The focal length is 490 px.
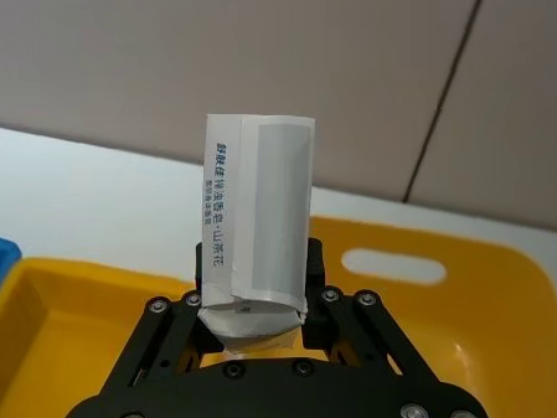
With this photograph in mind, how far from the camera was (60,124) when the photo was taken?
558 mm

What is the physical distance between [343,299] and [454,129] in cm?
33.4

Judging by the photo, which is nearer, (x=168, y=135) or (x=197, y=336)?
(x=197, y=336)

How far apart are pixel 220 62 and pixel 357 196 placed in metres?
0.206

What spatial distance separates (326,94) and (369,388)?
14.29 inches

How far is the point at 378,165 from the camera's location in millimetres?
499

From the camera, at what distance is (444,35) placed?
0.383 metres

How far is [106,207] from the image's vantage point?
501 millimetres

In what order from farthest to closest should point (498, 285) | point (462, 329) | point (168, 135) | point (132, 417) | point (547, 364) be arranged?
point (168, 135) → point (462, 329) → point (498, 285) → point (547, 364) → point (132, 417)

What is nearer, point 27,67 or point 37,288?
point 37,288

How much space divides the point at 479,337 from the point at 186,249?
0.271m

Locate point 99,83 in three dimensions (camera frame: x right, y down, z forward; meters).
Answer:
(-0.188, -0.132, 0.498)

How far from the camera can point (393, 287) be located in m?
0.401

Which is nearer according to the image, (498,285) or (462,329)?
(498,285)

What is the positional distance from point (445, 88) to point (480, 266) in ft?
0.497

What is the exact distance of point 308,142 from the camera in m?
0.145

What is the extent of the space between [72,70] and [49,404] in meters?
0.325

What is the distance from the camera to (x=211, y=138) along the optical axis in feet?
0.473

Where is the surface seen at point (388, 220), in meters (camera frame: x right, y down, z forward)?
(0.114, 0.012, 0.521)

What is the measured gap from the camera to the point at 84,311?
0.402 meters

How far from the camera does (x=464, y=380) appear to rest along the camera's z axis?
40.8 cm

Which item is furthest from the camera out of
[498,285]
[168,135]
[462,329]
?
[168,135]

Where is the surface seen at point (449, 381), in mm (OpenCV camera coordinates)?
(138, 140, 406)
